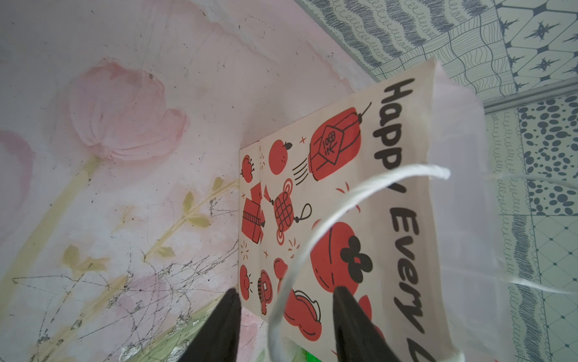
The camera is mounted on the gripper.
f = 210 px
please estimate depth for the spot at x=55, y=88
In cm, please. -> 20.6 centimeters
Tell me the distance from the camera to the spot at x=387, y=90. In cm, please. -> 13.6 centimeters
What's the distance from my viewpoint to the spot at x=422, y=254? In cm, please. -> 11.2 centimeters
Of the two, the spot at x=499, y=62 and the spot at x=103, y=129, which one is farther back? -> the spot at x=499, y=62
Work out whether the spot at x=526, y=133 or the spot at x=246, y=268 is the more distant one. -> the spot at x=526, y=133
